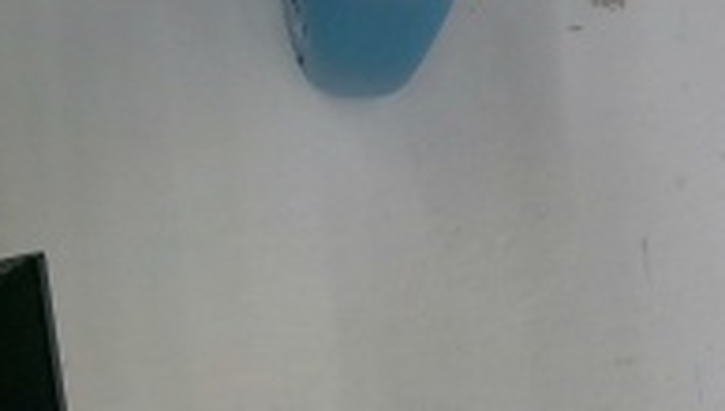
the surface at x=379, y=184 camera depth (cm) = 29.9
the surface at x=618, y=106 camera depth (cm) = 30.7
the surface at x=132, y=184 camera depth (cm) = 29.3
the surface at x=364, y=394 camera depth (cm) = 29.5
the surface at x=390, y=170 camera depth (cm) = 30.0
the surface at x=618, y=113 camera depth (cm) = 30.7
